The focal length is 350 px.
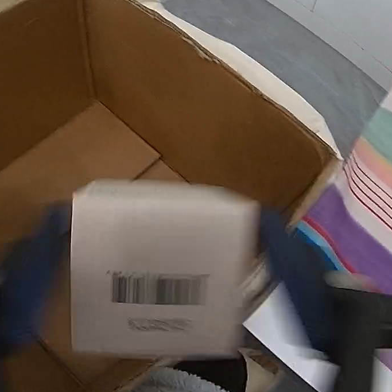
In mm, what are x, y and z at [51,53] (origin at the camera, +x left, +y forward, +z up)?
(157, 340, 152)

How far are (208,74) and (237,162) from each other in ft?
0.319

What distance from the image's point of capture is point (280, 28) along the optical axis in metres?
1.071

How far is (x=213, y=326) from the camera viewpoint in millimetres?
110

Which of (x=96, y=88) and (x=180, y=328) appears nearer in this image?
(x=180, y=328)

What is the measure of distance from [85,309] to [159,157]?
0.363 meters

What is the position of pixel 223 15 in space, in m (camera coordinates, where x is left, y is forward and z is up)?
(-0.108, 1.157, 0.647)

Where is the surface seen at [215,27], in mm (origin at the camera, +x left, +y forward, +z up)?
(-85, 1224, 630)

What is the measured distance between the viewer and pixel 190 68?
0.293m

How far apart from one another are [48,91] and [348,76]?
1027 mm

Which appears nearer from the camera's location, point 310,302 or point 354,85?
point 310,302

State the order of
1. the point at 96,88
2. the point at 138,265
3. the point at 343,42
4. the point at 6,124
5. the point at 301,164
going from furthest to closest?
1. the point at 343,42
2. the point at 96,88
3. the point at 6,124
4. the point at 301,164
5. the point at 138,265

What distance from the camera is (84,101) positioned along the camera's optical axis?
1.486ft

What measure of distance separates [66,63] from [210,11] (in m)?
0.984

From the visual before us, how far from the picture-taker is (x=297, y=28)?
1.035 m

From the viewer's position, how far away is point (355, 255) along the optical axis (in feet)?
1.327

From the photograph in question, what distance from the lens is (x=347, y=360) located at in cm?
6.1

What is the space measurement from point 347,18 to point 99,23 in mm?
875

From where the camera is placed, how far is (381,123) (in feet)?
1.599

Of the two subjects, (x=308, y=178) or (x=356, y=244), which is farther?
(x=356, y=244)

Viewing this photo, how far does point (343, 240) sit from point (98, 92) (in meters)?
0.370

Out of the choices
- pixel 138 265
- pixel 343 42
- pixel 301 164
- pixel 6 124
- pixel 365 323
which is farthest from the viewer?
pixel 343 42

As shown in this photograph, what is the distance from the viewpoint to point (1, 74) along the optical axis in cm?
30.8
